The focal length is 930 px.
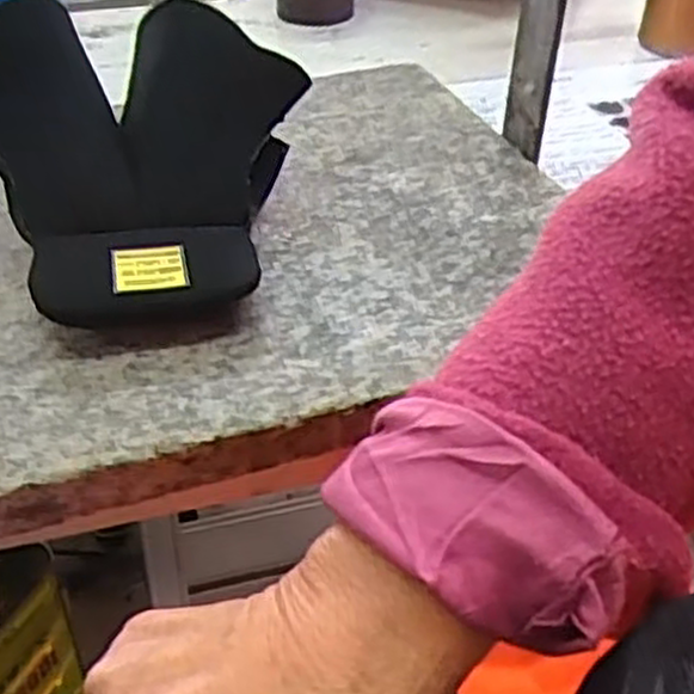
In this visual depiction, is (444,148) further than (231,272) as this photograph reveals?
Yes

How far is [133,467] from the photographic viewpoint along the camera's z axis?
333mm

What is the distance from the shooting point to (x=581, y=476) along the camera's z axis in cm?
23.4

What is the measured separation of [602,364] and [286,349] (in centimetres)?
16.1

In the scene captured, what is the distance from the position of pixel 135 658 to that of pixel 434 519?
8.9cm

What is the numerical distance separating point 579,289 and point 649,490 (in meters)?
0.057

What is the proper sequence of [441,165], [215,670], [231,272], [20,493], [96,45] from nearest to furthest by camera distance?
[215,670], [20,493], [231,272], [441,165], [96,45]

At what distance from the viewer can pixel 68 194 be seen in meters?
0.418

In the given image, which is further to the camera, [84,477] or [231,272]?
[231,272]

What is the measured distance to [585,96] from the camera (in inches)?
25.34

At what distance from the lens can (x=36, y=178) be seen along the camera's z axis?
0.412 metres

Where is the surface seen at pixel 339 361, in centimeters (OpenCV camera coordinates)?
(-0.3, 0.6, 37.2)

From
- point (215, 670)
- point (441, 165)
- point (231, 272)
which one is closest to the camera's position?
point (215, 670)

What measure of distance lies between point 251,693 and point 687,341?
144mm

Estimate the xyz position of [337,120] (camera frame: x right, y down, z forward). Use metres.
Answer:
(-0.006, -0.131, 0.545)

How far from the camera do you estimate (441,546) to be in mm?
232

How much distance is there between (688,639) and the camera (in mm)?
207

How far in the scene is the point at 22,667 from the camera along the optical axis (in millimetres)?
761

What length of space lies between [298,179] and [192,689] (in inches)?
12.16

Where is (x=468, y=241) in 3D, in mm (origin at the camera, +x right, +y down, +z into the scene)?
(57, -49, 441)

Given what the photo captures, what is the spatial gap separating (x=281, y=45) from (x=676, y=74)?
1.718 feet

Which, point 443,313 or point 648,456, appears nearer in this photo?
point 648,456

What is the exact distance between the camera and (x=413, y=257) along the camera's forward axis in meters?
0.431
